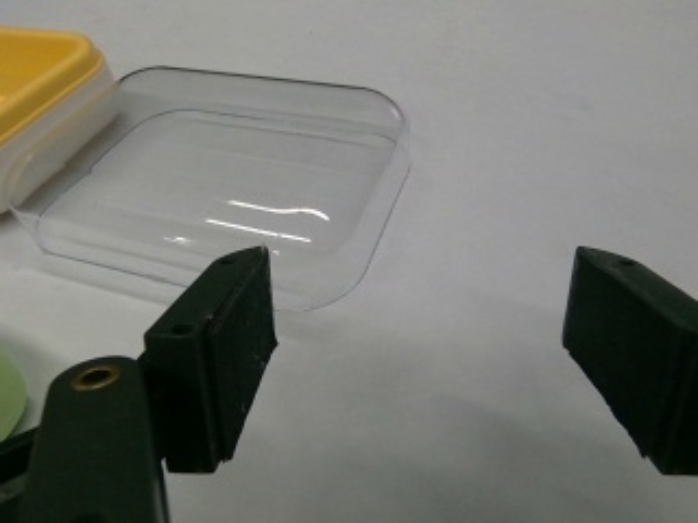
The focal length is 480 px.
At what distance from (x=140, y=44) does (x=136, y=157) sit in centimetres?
11.7

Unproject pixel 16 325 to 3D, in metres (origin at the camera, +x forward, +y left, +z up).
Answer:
(0.155, 0.104, -0.020)

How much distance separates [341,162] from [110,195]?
0.302ft

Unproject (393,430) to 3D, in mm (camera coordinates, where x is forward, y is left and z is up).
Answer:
(119, -11, -43)

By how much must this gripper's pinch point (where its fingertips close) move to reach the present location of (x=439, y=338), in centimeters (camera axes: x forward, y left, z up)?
(2.3, -1.0, -1.6)

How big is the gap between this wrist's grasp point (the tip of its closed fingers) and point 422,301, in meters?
0.03

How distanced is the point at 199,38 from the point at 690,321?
292mm

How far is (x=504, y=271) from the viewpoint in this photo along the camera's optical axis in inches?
5.80

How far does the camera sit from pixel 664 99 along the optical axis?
7.85 inches

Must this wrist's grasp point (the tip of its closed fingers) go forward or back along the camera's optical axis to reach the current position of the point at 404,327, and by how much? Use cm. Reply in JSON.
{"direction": "forward", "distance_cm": 2.6}

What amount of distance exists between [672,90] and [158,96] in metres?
0.24

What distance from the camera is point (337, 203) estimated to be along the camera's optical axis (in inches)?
6.91

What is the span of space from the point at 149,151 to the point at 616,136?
19.6 cm

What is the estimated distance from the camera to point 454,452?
0.373ft

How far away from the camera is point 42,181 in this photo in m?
0.19

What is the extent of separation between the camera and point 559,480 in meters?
0.11

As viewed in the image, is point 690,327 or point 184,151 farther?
point 184,151

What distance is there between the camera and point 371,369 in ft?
0.43

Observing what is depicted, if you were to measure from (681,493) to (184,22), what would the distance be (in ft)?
1.09

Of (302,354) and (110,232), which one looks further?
(110,232)

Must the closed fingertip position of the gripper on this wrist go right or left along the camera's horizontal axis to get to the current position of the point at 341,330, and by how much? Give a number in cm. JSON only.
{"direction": "left", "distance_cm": 1.8}

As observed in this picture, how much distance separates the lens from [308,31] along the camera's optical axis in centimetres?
27.4

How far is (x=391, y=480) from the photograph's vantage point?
0.11 m

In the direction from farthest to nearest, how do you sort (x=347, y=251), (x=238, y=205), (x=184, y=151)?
(x=184, y=151) > (x=238, y=205) > (x=347, y=251)

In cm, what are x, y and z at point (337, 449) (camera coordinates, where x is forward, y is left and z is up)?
(11.8, 0.3, -4.7)

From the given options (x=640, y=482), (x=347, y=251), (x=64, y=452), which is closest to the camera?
(x=64, y=452)

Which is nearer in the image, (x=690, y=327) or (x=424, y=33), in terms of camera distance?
(x=690, y=327)
